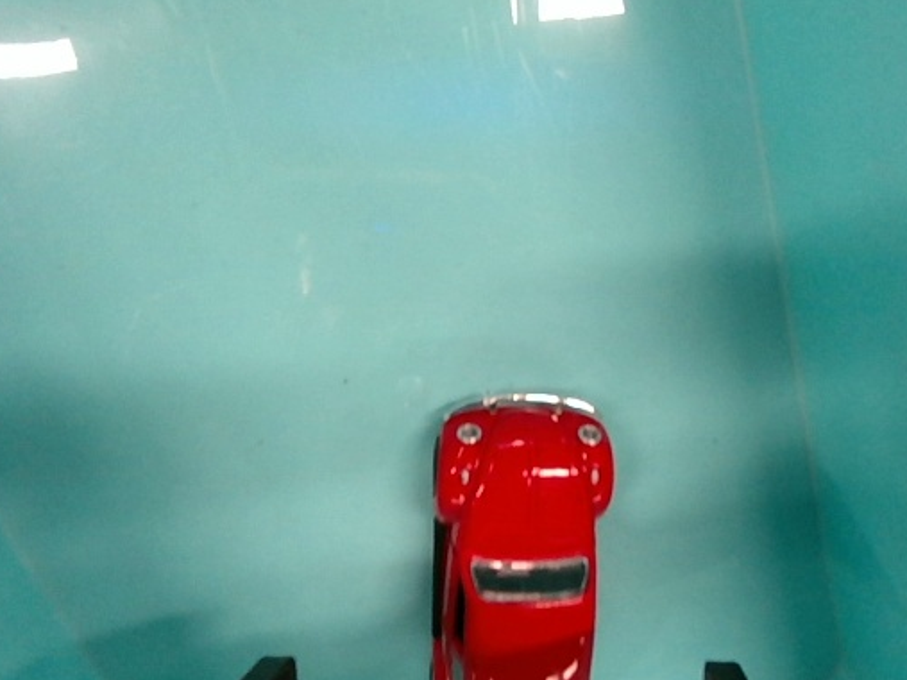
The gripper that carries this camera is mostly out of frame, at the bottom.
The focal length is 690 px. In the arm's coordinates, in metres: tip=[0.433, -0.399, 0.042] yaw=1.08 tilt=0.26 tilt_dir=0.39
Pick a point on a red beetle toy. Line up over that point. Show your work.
Red beetle toy: at (519, 584)
Going straight down, the gripper lands at: (499, 650)
Error right in the picture ~ 0.007 m
Error up in the picture ~ 0.017 m
Picture right, in the arm's axes = (cos(yaw), sin(yaw)) = (cos(1.08), sin(1.08)) = (0.471, 0.882)
Picture up, in the arm's axes = (-sin(yaw), cos(yaw)) = (-0.882, 0.471)
Move = error right * picture right + error up * picture up = 0.007 * (0.471, 0.882) + 0.017 * (-0.882, 0.471) = (-0.012, 0.014) m
New position = tip + move = (0.433, -0.399) + (-0.012, 0.014) = (0.421, -0.385) m
Distance to move = sqrt((-0.012)**2 + 0.014**2) = 0.018 m
Lined up before the move (within 0.02 m)? 0.018 < 0.02, so yes
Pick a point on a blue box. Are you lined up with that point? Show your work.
Blue box: at (242, 263)
Going straight down, the gripper lands at: (499, 650)
Error right in the picture ~ -0.055 m
Error up in the picture ~ 0.095 m
Picture right, in the arm's axes = (cos(yaw), sin(yaw)) = (cos(1.08), sin(1.08)) = (0.471, 0.882)
Picture up, in the arm's axes = (-sin(yaw), cos(yaw)) = (-0.882, 0.471)
Move = error right * picture right + error up * picture up = -0.055 * (0.471, 0.882) + 0.095 * (-0.882, 0.471) = (-0.110, -0.004) m
New position = tip + move = (0.433, -0.399) + (-0.110, -0.004) = (0.323, -0.403) m
Distance to move = sqrt((-0.110)**2 + (-0.004)**2) = 0.110 m
Lined up (within 0.02 m)? 0.110 >= 0.02, so no
